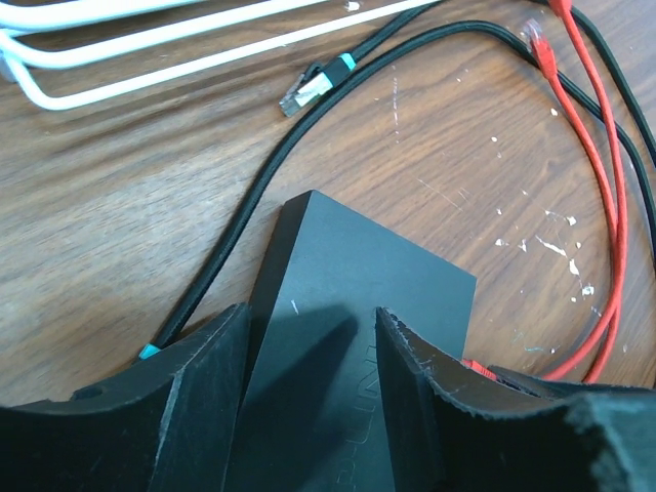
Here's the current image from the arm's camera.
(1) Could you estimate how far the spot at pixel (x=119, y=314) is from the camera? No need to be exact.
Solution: 14 centimetres
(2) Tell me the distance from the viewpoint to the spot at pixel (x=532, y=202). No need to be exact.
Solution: 27 centimetres
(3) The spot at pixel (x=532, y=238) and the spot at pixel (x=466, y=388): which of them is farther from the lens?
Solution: the spot at pixel (x=532, y=238)
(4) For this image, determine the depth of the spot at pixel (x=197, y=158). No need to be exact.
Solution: 16 centimetres
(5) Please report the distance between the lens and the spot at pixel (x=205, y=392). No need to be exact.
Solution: 9 centimetres
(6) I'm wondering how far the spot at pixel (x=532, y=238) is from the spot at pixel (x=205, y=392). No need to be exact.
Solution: 24 centimetres
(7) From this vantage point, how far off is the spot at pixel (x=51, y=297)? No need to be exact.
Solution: 13 centimetres
